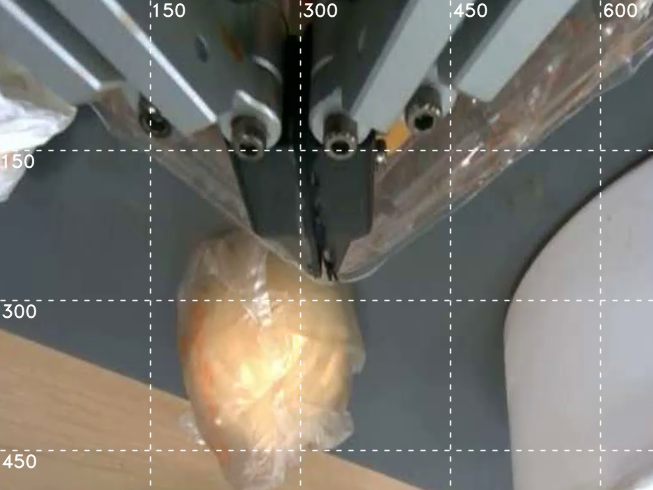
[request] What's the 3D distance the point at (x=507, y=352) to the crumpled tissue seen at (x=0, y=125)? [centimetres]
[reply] 22.1
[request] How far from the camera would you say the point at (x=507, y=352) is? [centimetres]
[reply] 21.6
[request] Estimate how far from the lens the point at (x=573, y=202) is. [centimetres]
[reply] 17.9
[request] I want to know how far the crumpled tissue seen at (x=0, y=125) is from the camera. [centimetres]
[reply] 12.2
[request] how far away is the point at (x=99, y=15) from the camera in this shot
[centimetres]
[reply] 6.5
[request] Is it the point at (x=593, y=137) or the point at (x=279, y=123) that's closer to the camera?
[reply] point at (x=279, y=123)
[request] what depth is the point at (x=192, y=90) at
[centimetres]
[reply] 7.7
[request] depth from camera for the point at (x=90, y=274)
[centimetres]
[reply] 21.2
